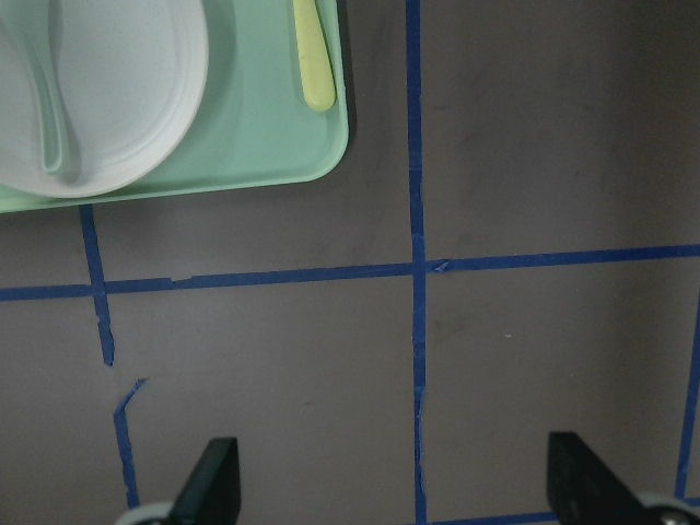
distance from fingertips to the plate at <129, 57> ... 0.315 m.
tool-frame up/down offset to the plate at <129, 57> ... Up: 0.178 m.
